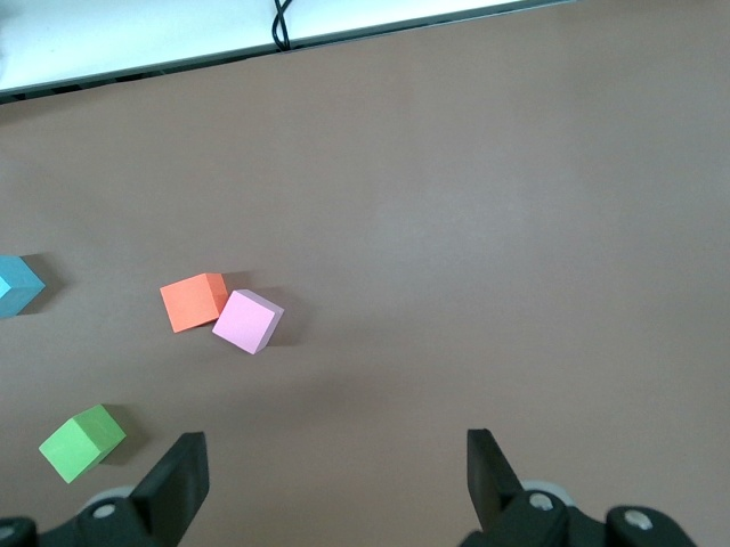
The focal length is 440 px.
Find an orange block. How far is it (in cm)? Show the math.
Pixel: (196, 299)
Edge pixels: (166, 310), (226, 291)
Size in pixels = √((226 − 166)² + (310 − 291)²) = 63 px
Physical size ≈ 7.6 cm
Distance = focal length × physical size ÷ size in pixels = 440 × 7.6 ÷ 63 = 53.1 cm
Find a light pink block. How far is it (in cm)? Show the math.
Pixel: (249, 318)
Edge pixels: (223, 308), (272, 333)
Size in pixels = √((272 − 223)² + (333 − 308)²) = 55 px
Physical size ≈ 6.7 cm
Distance = focal length × physical size ÷ size in pixels = 440 × 6.7 ÷ 55 = 53.6 cm
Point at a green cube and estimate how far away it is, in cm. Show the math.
Pixel: (89, 435)
Edge pixels: (66, 422), (99, 462)
Size in pixels = √((99 − 66)² + (462 − 422)²) = 52 px
Physical size ≈ 6.7 cm
Distance = focal length × physical size ÷ size in pixels = 440 × 6.7 ÷ 52 = 56.7 cm
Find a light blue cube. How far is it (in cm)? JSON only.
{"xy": [21, 285], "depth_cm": 57.8}
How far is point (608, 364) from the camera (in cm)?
58.8
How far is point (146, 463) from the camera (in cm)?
61.3
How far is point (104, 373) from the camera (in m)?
0.62
